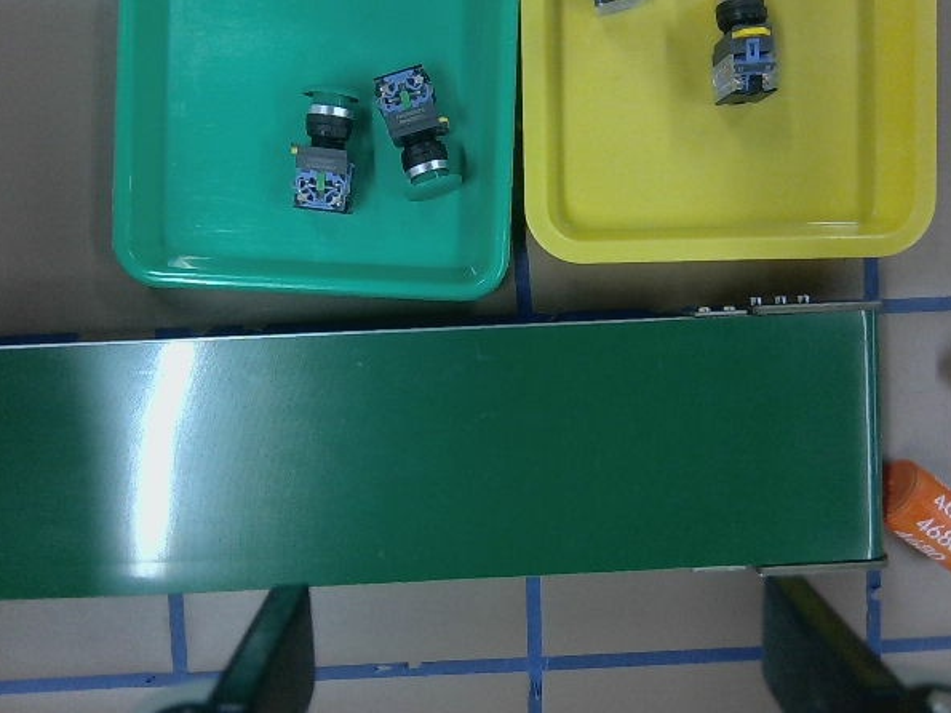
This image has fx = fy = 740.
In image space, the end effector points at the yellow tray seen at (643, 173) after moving up.
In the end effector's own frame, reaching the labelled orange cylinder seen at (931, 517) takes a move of 281 mm to the right, 99 mm down and 312 mm forward.
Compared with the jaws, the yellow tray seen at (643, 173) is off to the right.
